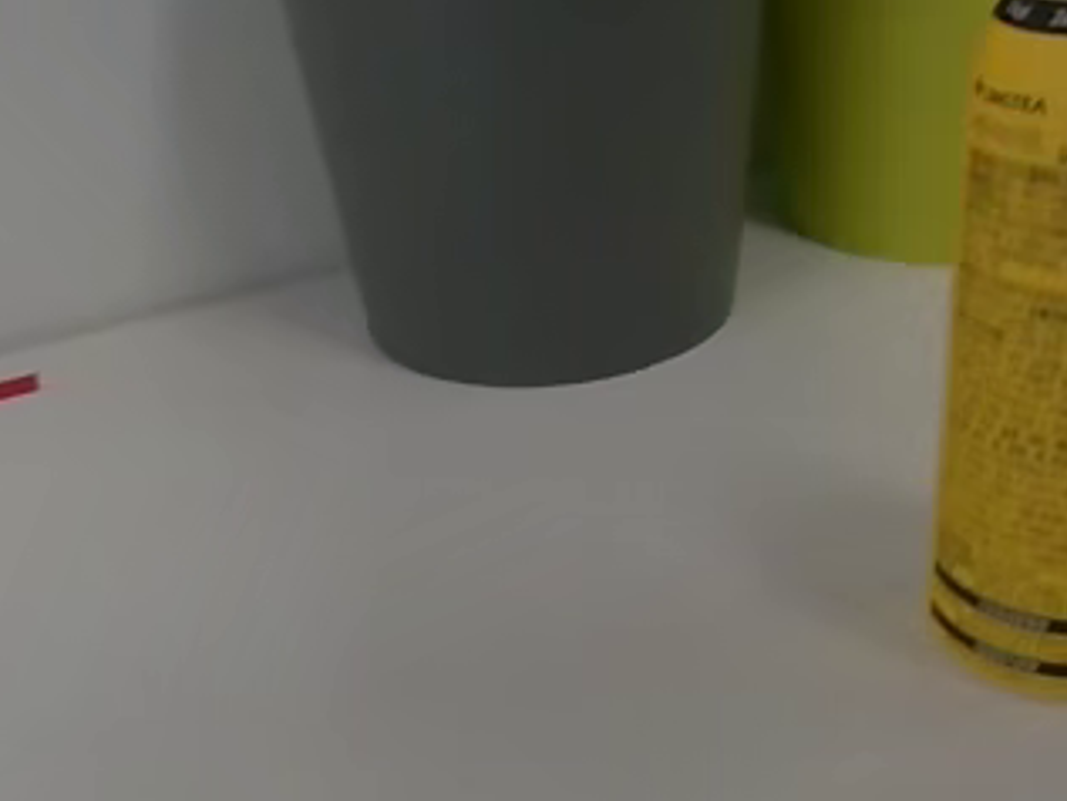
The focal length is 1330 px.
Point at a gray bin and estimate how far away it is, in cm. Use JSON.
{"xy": [526, 25], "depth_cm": 43.5}
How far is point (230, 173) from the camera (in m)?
0.61
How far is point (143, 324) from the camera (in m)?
0.61
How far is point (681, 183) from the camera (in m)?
0.49
